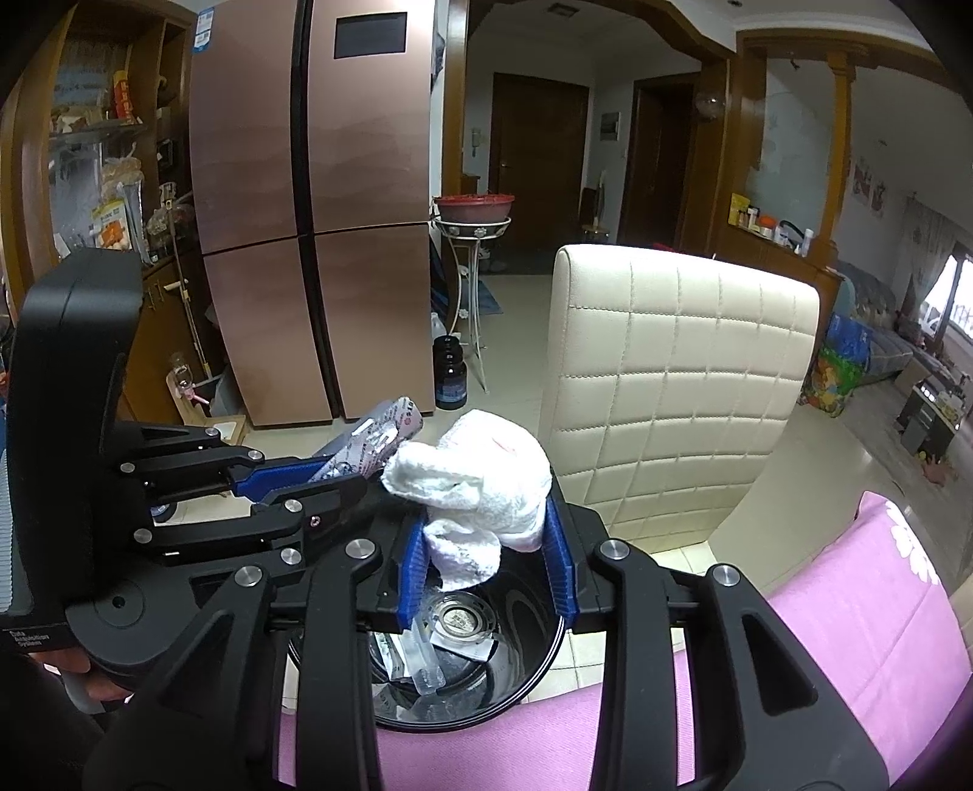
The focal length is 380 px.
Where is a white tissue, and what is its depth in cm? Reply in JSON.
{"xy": [484, 482], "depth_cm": 9.1}
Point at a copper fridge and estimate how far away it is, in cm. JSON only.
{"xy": [309, 97], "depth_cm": 78.6}
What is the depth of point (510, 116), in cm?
307.7
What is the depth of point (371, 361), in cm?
136.7
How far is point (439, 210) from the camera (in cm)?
142.1
